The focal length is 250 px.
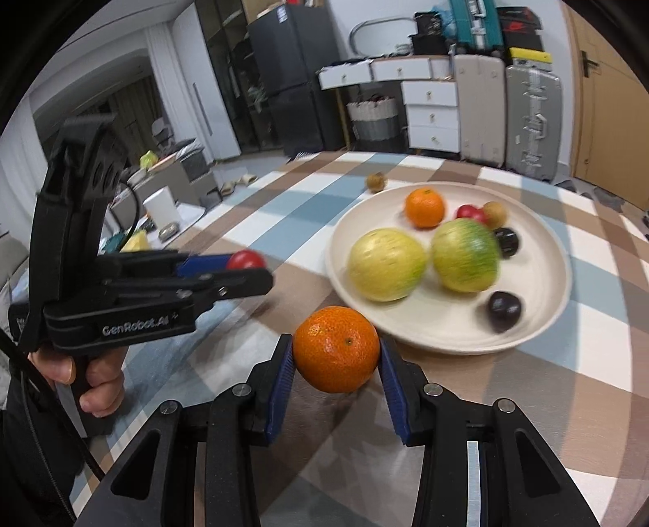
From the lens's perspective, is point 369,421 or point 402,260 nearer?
point 369,421

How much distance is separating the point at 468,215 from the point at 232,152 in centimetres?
315.3

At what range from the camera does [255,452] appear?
0.366 ft

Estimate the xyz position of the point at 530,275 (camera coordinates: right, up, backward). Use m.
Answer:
(0.163, -0.006, -0.150)

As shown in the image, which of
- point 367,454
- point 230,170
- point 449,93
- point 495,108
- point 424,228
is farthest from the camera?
point 230,170

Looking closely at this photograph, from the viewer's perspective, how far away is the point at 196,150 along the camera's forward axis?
4.874 ft

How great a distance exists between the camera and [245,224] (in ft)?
1.08

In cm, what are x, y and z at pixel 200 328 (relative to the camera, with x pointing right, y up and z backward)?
(-11.1, -5.5, -20.0)

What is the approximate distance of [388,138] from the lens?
1581 millimetres

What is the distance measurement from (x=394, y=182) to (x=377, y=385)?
27.4cm

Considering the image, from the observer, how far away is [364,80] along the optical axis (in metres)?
1.33

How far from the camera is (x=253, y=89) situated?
1.94 m

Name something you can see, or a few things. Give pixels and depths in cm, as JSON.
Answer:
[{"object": "mandarin", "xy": [336, 349], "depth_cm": 9.9}]

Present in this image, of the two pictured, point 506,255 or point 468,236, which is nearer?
point 468,236

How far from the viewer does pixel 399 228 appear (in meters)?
0.23

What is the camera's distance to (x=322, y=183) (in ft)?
1.22

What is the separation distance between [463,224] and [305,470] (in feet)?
0.56
